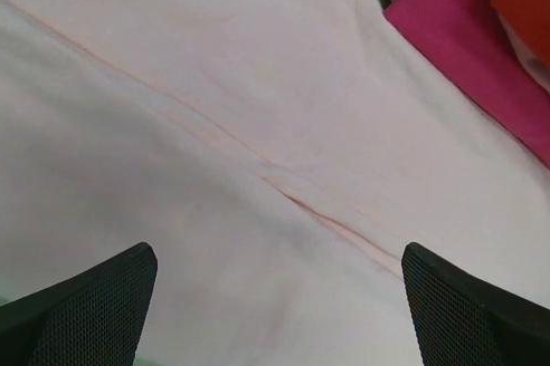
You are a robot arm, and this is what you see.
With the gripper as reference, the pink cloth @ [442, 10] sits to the right.
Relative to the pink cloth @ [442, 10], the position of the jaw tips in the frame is lower.
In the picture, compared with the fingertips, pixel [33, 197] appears higher.
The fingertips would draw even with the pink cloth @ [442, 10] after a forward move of 13.8 centimetres.
